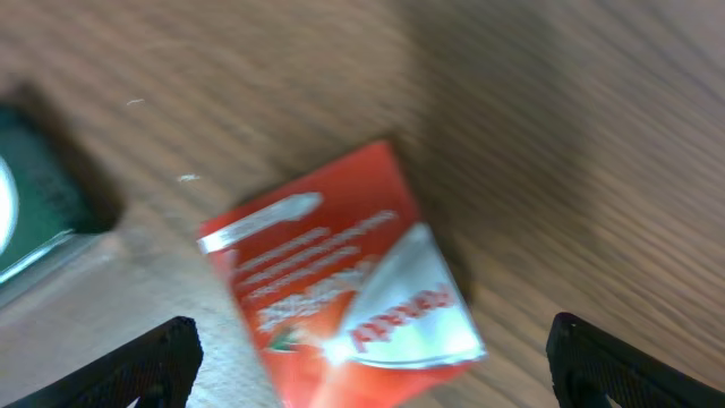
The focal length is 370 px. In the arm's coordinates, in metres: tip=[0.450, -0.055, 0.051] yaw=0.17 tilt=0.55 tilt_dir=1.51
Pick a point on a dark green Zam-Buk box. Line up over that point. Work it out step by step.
Dark green Zam-Buk box: pixel (51, 224)
Where the gripper would land: (349, 309)
Gap right in the picture ≈ -0.104 m
Gap up in the picture ≈ 0.028 m
Picture right, in the arm's axes = (cos(yaw), sin(yaw)) = (cos(0.17), sin(0.17)) = (0.986, 0.169)
Picture up, in the arm's axes = (-sin(yaw), cos(yaw)) = (-0.169, 0.986)
Move = gap right × picture right + gap up × picture up = -0.104 × (0.986, 0.169) + 0.028 × (-0.169, 0.986) = (-0.107, 0.010) m
Goal = tip + move = (0.450, -0.055) + (-0.107, 0.010) = (0.343, -0.045) m
Distance to move = √((-0.107)² + 0.010²) = 0.107 m
Already lined up (within 0.02 m)? 0.107 ≥ 0.02, so no
